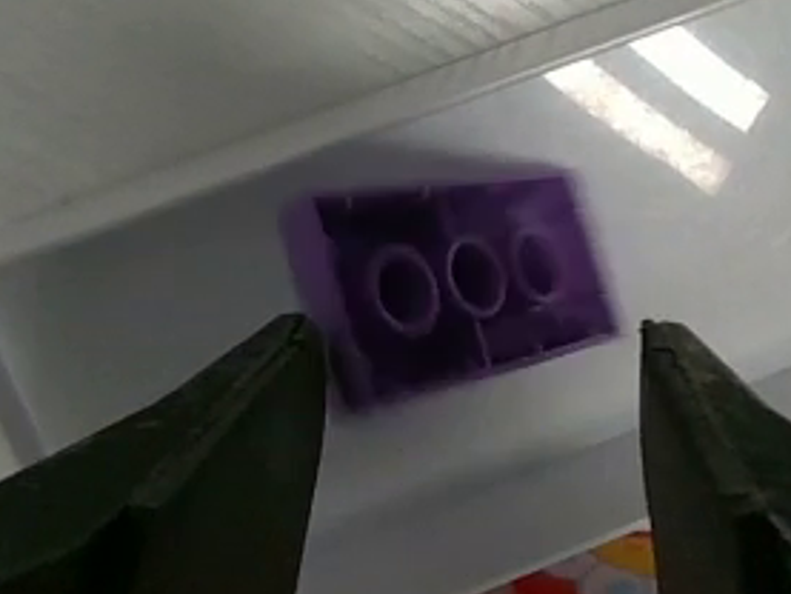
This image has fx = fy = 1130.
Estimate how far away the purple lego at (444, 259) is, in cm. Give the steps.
True span ≈ 3.2 cm
Opposite edges: (425, 187), (475, 377)
Span in the image = √((475 − 425)² + (377 − 187)²) = 196 px
Depth = focal length × true span / span in the image = 1130 × 3.2 / 196 = 18.4 cm
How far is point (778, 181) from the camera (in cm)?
21.4
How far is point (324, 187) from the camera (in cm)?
20.0
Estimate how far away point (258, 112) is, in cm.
19.7
